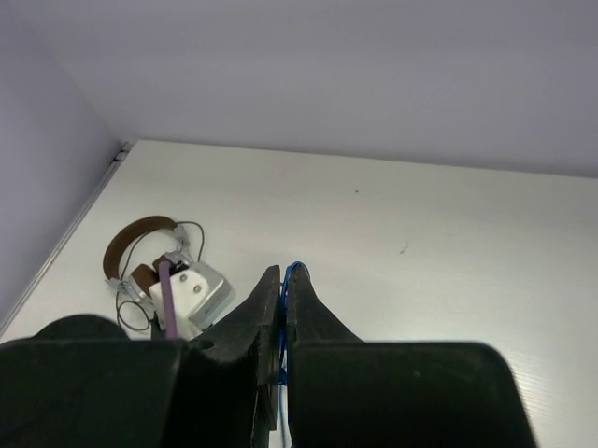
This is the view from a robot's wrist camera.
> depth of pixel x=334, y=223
It's roughly 63.9 cm from the lens.
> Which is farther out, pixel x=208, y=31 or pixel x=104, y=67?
Pixel x=104, y=67 is the more distant one.
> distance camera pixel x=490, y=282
Roughly 53.3 cm.
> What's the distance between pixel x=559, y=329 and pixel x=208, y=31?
The distance is about 66.9 cm.
